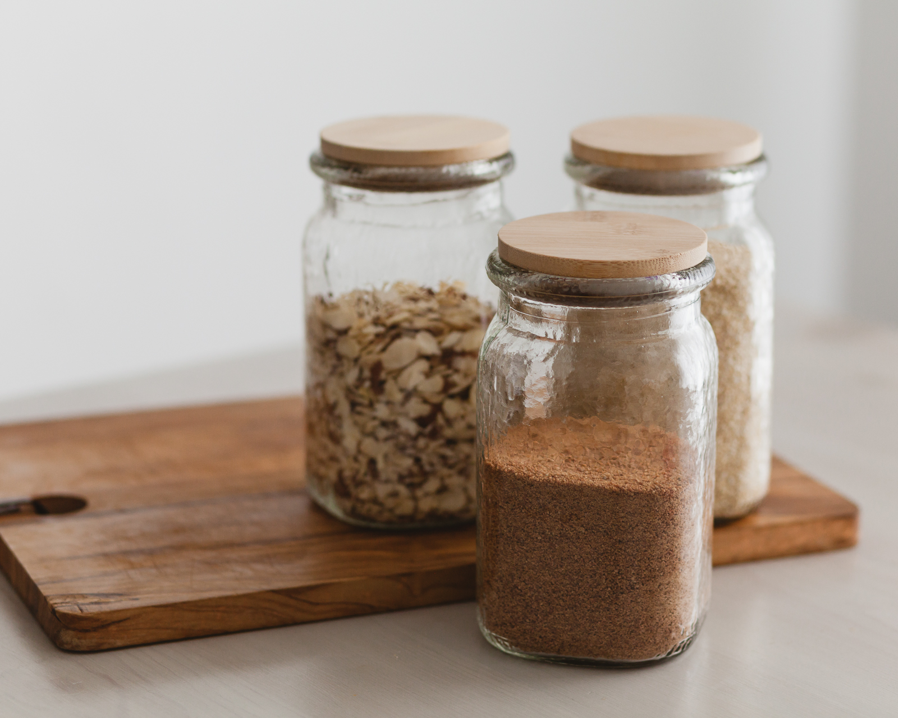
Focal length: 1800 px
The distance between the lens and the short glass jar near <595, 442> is 0.710 metres.
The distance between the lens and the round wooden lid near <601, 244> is 0.706 metres.
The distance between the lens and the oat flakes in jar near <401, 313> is 0.810 metres.
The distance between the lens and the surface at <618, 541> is 0.712 metres.
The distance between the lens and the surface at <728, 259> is 0.804 metres.
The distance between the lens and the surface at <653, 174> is 0.798 metres.
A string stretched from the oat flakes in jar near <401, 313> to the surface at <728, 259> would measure 0.148 metres.
